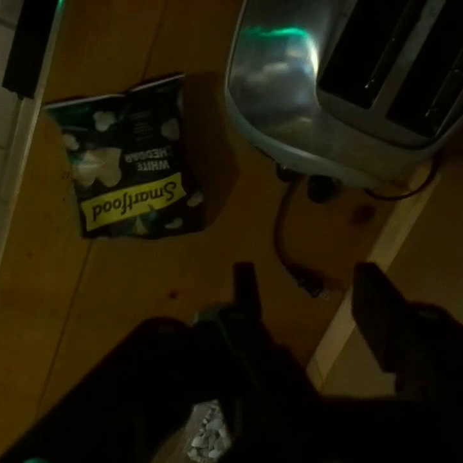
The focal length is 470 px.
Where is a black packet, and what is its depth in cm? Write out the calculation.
Location: (138, 191)
Edge pixels: (114, 94), (147, 238)
Size in the image = sqrt((147 - 114)^2 + (238 - 94)^2) = 148 px
Real size: about 13.8 cm
Distance = focal length * real size / size in the image = 470 * 13.8 / 148 = 43.8 cm
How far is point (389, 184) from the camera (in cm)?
51.9
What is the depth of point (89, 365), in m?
0.567
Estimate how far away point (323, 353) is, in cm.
59.5
